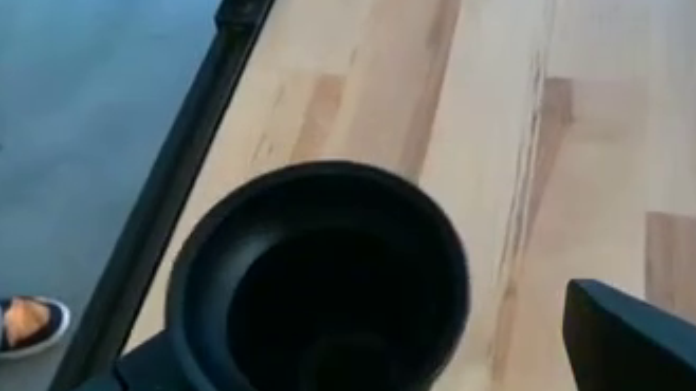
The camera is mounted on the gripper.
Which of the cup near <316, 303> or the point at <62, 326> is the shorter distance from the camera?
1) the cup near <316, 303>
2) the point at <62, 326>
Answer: 1
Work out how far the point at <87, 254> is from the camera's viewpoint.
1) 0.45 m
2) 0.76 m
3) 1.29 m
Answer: 3
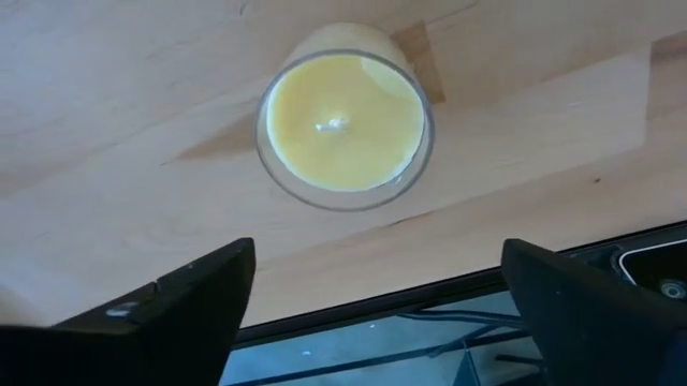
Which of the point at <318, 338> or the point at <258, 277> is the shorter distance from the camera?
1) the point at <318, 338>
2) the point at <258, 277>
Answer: 2
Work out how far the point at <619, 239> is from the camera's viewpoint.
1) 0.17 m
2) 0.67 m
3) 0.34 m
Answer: 1
